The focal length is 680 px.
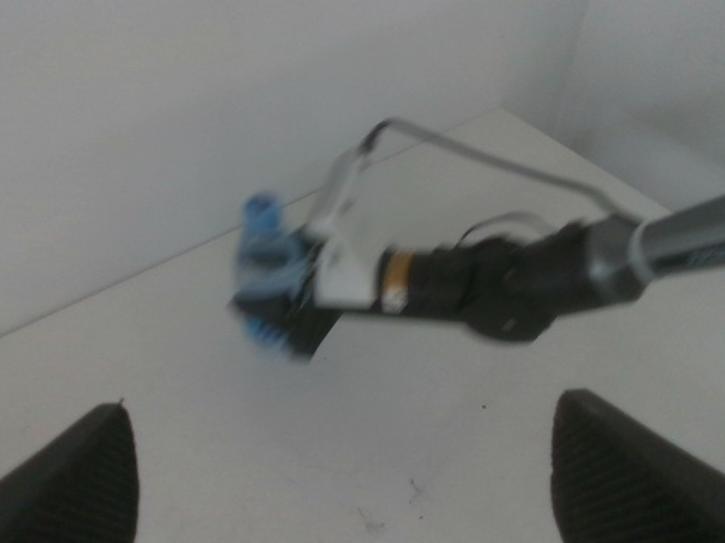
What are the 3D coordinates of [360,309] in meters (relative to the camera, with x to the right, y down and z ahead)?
(-0.002, 0.030, 0.530)

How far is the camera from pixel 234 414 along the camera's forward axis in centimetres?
61.5

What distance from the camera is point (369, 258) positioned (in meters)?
0.533

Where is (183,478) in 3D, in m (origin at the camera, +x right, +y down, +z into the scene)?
(-0.152, 0.176, 0.573)

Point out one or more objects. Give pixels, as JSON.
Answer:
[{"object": "water bottle", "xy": [266, 272]}]

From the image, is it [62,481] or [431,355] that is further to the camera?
[431,355]

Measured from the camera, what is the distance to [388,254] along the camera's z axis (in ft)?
1.751

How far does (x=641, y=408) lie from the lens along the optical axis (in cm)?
62.5

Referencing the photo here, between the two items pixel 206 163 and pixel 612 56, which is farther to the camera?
pixel 612 56

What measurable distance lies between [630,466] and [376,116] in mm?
755

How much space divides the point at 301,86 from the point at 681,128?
526 mm

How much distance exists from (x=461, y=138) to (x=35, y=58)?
20.87 inches

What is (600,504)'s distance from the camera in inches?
4.04

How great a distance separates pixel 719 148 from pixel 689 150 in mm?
42

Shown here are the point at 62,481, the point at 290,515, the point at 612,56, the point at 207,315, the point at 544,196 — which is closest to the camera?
the point at 62,481

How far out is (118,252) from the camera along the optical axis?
0.699 metres

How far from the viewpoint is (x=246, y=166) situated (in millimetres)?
735

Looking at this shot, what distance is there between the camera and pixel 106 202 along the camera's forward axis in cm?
65.1
